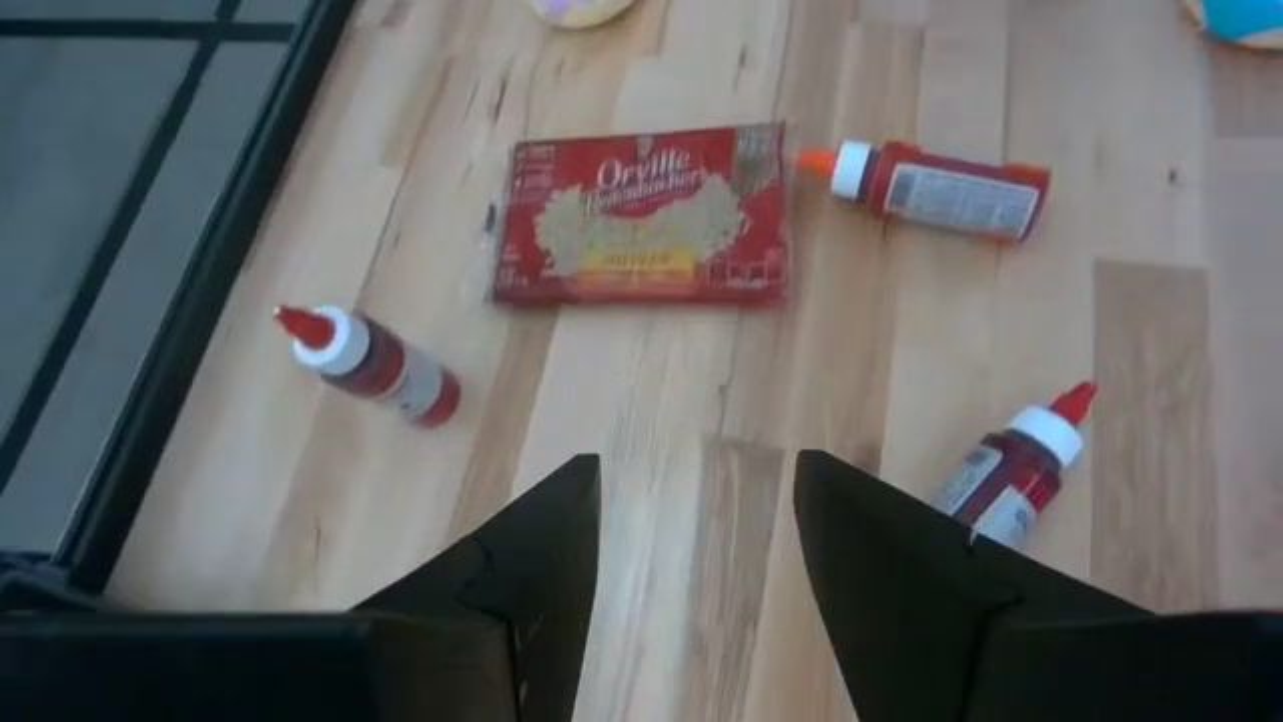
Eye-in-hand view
- distance camera to the popcorn packet @ (642,215) (centimeters): 35.3
- the popcorn packet @ (642,215) max extent (centimeters): 15.8
